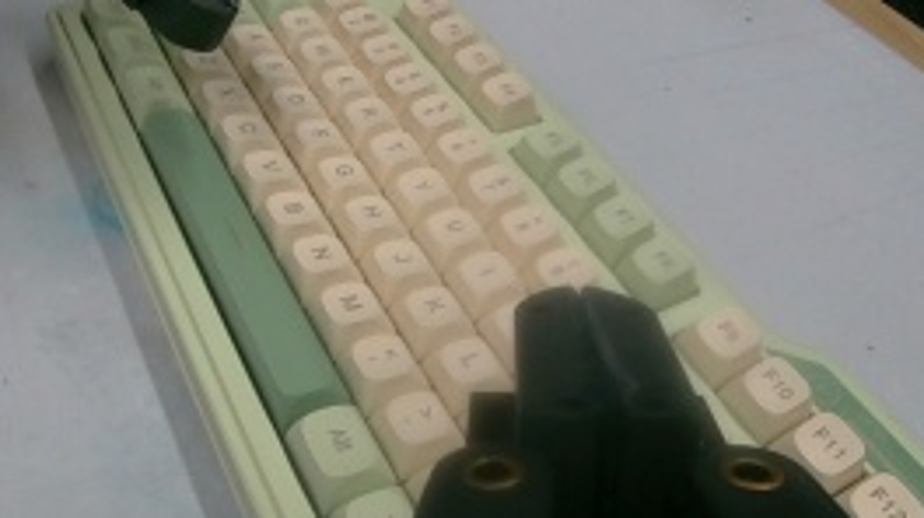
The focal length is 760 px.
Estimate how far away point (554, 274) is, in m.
0.208
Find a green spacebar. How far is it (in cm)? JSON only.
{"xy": [278, 341], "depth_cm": 18.4}
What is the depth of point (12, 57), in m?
0.274
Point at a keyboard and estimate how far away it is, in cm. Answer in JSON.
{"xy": [362, 183], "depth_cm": 22.2}
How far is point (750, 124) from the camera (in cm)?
34.7
